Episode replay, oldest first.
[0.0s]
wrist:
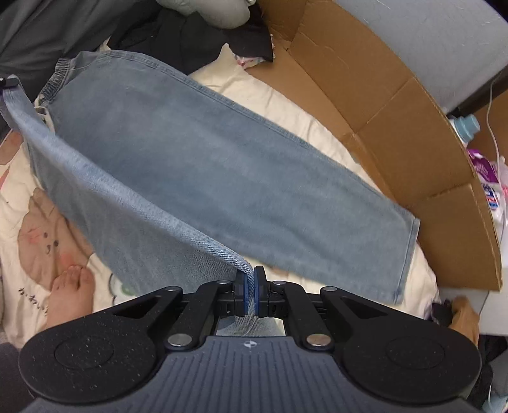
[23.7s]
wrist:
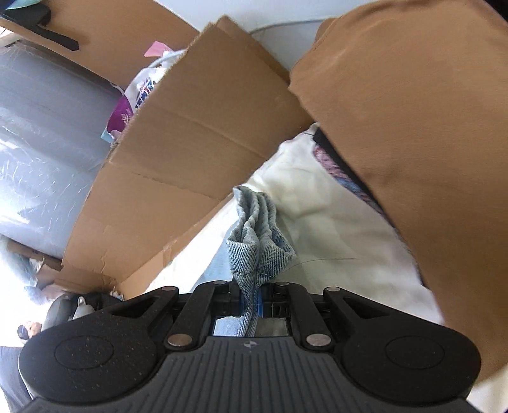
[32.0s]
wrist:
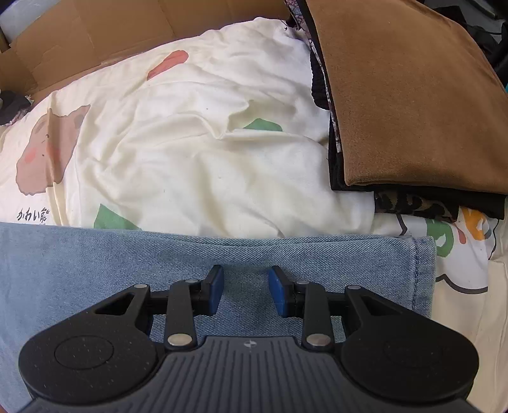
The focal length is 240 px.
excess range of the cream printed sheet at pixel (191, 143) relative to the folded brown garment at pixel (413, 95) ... 8 centimetres
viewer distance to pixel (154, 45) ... 34 centimetres
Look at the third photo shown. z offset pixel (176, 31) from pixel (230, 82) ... 8 centimetres
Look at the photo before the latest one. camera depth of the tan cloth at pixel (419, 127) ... 9 centimetres
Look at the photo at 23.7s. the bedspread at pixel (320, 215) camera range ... 24 centimetres
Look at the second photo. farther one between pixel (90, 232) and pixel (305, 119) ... Pixel (90, 232)
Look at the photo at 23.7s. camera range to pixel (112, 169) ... 28 centimetres
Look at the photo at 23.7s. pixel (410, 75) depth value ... 10 centimetres
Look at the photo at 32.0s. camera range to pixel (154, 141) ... 21 centimetres
